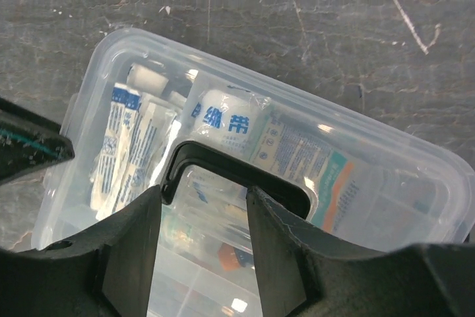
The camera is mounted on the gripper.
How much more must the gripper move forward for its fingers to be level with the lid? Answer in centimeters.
5 centimeters
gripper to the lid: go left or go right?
right
